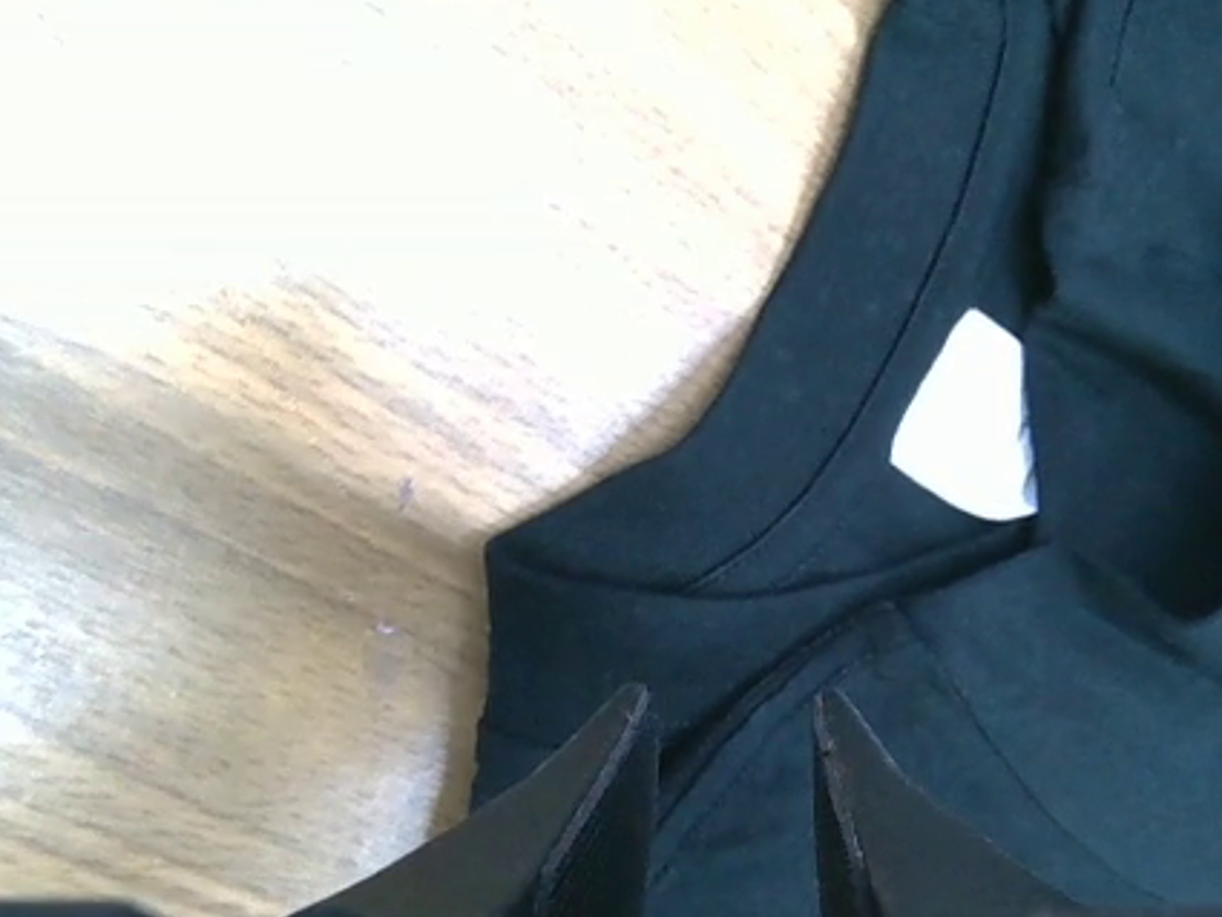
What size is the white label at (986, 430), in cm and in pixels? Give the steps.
Actual size ≈ 2.7 cm
Opposite edges: (946, 500), (1022, 371)
Apparent size = √((1022 - 946)² + (500 - 371)²) = 150 px
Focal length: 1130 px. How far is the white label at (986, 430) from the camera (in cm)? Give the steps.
Depth = focal length × actual size / apparent size = 1130 × 2.7 / 150 = 20.3 cm
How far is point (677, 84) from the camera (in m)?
0.17
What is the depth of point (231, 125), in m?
0.14
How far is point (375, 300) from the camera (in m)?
0.16
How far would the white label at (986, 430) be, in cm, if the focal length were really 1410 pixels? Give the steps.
Depth = focal length × actual size / apparent size = 1410 × 2.7 / 150 = 25.4 cm
